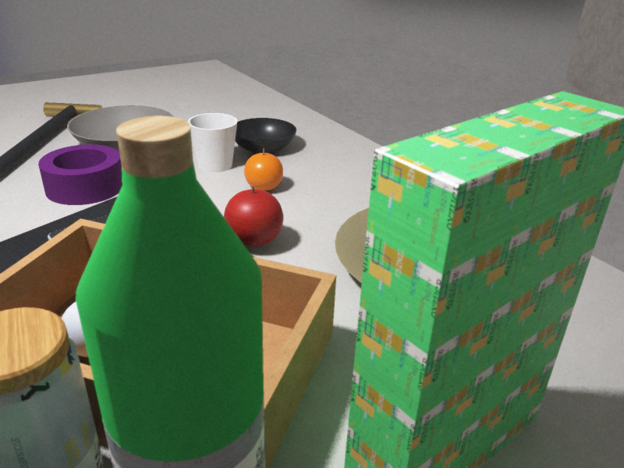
Operator: From this vantage point, how far off is the bottle at (x=173, y=315), in mm? Return JSON.
Robot: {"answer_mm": 239}
Operator: Identify the one closer to the camera: the spot at (x=249, y=267) or the hammer at (x=43, y=132). Return JSON.
Robot: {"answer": "spot at (x=249, y=267)"}
Operator: What's the straight distance from the bottle at (x=173, y=315) over to the spot at (x=118, y=444), in mm? Return JSON.
Robot: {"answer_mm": 94}
Operator: Say the depth of the cup at (x=214, y=140). Measure in mm. Return JSON.
Robot: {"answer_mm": 896}
Operator: the spot at (x=157, y=465) or the spot at (x=477, y=350) nearer to camera
Return JSON.
Robot: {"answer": "spot at (x=157, y=465)"}
Operator: The spot at (x=118, y=444) is how far from the camera, in mm? Return JSON.
Robot: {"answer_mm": 285}
